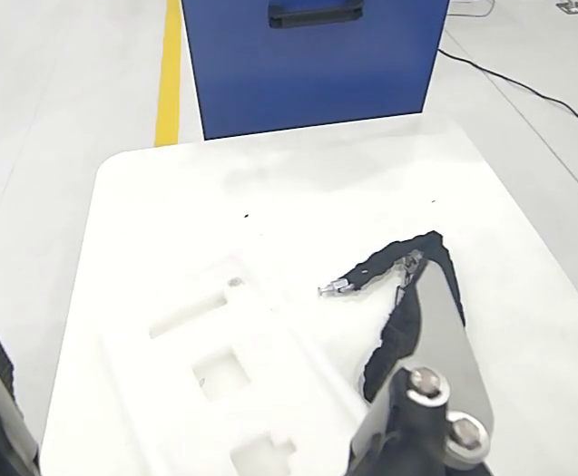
- Find the distance between the spot at (468,82) and the camera. [m]
- 1.99m.
- The spot at (515,189) further away than the spot at (489,97)?
- No.
- How far into the scene is the spot at (262,427), counting from the camera, in m?
- 0.41m.
- How far is the spot at (244,23) from where the picture was taken, in m?
- 0.69m.
- Which is the more distant of the spot at (334,316) and the spot at (114,36)?
- The spot at (114,36).
